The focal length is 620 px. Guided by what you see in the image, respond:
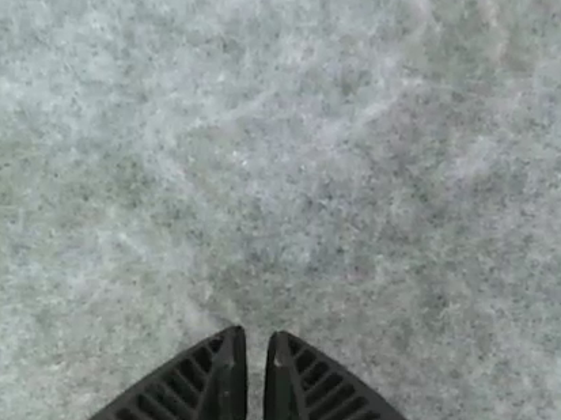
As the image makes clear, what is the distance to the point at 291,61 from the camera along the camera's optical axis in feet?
0.478

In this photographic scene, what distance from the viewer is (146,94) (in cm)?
14.1

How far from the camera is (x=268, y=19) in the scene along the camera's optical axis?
14.6 cm

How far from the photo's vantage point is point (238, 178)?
0.462 feet

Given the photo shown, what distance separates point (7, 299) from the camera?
0.132m

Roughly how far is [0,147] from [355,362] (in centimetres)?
9.2

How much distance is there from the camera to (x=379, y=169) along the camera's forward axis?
146mm

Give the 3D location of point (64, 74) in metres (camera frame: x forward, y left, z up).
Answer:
(0.139, 0.048, 0.030)

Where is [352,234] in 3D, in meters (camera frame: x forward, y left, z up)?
(0.143, -0.017, -0.006)

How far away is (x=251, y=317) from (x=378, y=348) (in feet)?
0.099

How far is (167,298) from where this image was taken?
136mm

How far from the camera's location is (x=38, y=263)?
13.3 centimetres

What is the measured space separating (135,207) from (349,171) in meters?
0.050

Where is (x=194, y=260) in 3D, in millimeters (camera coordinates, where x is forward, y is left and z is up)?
(137, 19, -11)

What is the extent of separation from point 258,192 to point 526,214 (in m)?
0.064

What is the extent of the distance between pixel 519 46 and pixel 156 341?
0.111m

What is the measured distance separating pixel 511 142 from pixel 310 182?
5.0 centimetres

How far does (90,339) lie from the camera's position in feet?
0.436
